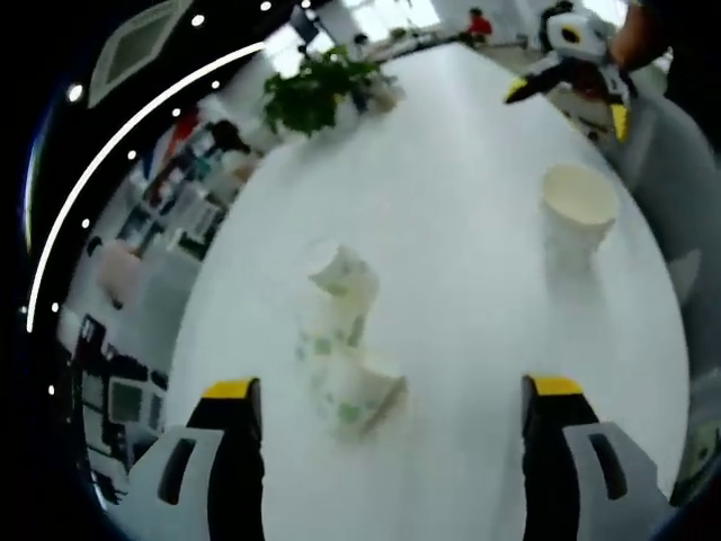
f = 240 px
The real-world distance between the plain upright cup @ 578,203 and the potted green plant @ 310,95 is approximately 63.9 centimetres.
The real-world distance between the white table @ 451,169 and the spot at 572,340 is approximately 31.0 centimetres.
The real-world distance between the spot at 332,361 and the spot at 362,307 is approximately 9.9 centimetres.
The real-world distance between the spot at 295,255 and the spot at 305,448 is approximately 33.2 centimetres.
The real-world distance between the spot at 303,140 and the spot at 372,233 is approximately 77.2 centimetres.
Between the spot at 362,307 and the plain upright cup @ 578,203, the one lying at greater depth is the spot at 362,307.
Checking the potted green plant @ 310,95 against the white table @ 451,169, the farther from the camera turns out to be the potted green plant.
